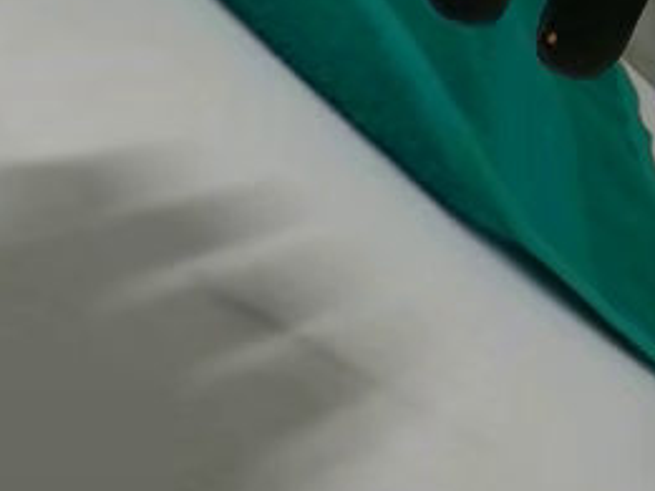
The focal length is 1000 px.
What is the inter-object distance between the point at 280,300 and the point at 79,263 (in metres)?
0.055

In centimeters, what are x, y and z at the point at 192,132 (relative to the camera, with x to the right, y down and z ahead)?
(-3.7, -3.1, 26.8)

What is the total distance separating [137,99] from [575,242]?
17.8cm

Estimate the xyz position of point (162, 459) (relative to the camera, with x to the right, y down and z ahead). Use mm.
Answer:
(-30, 39, 179)

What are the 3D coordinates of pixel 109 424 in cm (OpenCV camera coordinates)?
(-4.0, 3.3, 17.6)

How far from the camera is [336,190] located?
0.296 metres

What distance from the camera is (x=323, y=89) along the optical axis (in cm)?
33.6

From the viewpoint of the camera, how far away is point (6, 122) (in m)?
0.219

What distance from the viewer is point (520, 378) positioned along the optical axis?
286 mm

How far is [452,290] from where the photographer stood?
29.7 centimetres

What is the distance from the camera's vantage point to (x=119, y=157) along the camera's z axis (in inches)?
9.35

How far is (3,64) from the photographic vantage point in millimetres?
234

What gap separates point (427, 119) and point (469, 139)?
0.059 ft

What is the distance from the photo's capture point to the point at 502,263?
0.330 metres

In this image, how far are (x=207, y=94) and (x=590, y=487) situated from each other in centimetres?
14.9

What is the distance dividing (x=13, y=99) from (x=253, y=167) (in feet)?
0.237

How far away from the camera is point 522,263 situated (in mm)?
340
